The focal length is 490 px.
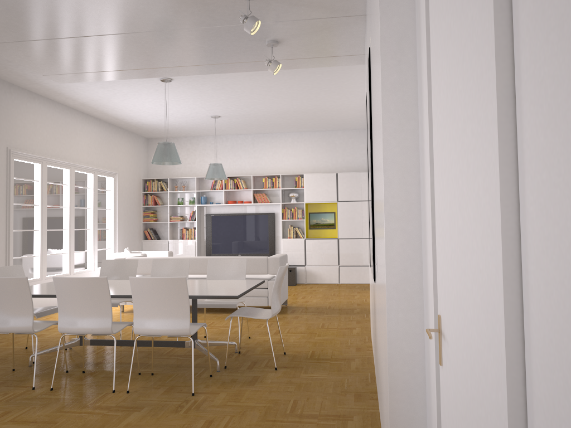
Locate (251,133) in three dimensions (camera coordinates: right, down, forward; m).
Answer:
(-0.81, -1.66, 11.68)

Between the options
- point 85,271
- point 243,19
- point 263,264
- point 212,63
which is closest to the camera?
point 243,19

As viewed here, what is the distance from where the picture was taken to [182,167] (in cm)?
1200

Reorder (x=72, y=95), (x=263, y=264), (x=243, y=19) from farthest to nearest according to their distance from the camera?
(x=72, y=95), (x=263, y=264), (x=243, y=19)

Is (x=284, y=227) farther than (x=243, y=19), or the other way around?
(x=284, y=227)

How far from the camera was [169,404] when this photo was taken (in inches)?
145

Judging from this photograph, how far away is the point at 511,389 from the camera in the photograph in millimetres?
852

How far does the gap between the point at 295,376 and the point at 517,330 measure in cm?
369

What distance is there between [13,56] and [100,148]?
4221 mm

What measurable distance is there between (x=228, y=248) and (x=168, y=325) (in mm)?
7668

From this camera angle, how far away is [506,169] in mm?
868

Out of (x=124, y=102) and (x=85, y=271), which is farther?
(x=85, y=271)

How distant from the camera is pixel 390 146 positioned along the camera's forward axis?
7.38ft

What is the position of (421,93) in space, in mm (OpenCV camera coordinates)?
(582, -469, 2110)

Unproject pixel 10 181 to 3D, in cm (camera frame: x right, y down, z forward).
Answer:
(-404, -33, 726)

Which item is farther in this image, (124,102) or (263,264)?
(124,102)

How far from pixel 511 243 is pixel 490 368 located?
29cm

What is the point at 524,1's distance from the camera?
81 cm

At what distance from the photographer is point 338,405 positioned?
3596 millimetres

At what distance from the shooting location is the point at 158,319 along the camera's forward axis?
3929 millimetres

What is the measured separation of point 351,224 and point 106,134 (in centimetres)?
554

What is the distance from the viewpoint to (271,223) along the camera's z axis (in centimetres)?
1145

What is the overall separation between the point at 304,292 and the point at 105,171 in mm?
4687
